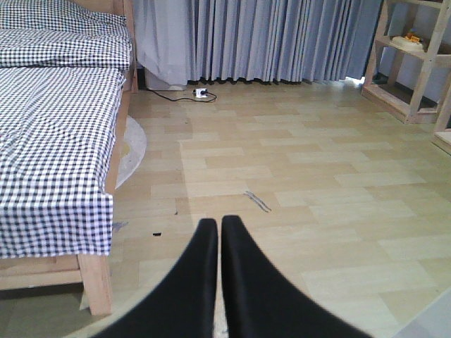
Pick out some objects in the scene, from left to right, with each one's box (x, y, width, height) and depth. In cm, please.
- wooden bed: [0, 0, 137, 315], 101.0 cm
- checkered bedspread: [0, 68, 124, 190], 118.1 cm
- checkered bedspread: [0, 29, 131, 41], 173.1 cm
- gray curtain: [135, 0, 246, 84], 279.8 cm
- white power adapter: [193, 88, 15, 10], 288.9 cm
- wooden shelf: [362, 0, 89, 123], 257.5 cm

